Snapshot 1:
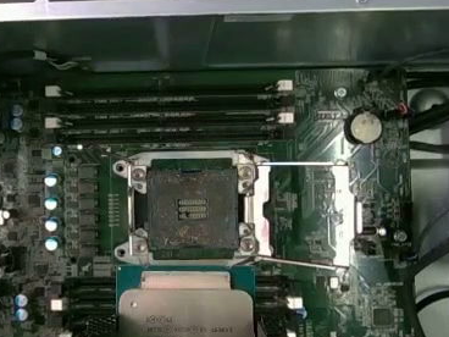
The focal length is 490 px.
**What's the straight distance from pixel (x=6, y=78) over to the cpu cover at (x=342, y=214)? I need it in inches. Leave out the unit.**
9.0

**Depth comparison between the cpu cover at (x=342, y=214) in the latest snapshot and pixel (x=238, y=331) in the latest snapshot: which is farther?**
cpu cover at (x=342, y=214) in the latest snapshot

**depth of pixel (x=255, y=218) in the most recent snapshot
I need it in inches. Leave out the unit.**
12.5

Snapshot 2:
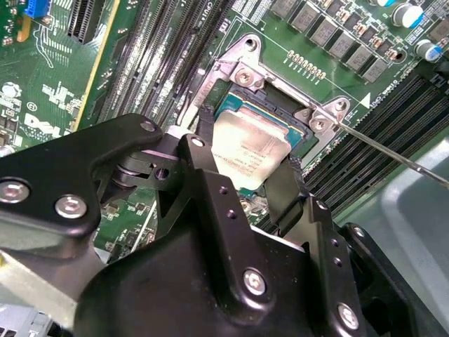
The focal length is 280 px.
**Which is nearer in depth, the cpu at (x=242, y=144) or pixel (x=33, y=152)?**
pixel (x=33, y=152)

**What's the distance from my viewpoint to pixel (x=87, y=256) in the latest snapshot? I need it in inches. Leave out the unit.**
2.5

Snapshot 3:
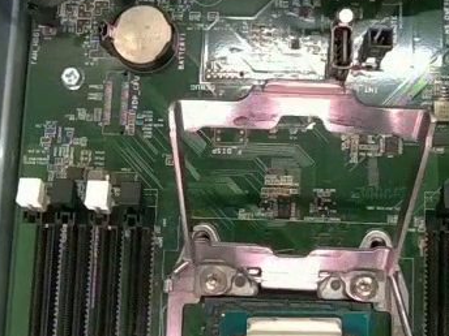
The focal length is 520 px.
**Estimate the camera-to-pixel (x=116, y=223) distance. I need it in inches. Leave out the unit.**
6.6

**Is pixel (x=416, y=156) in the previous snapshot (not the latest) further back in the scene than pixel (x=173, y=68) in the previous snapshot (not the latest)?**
Yes

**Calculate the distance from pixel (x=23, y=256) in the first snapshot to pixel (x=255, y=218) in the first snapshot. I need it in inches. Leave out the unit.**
6.1

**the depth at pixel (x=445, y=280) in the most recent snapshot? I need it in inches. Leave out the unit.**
6.2

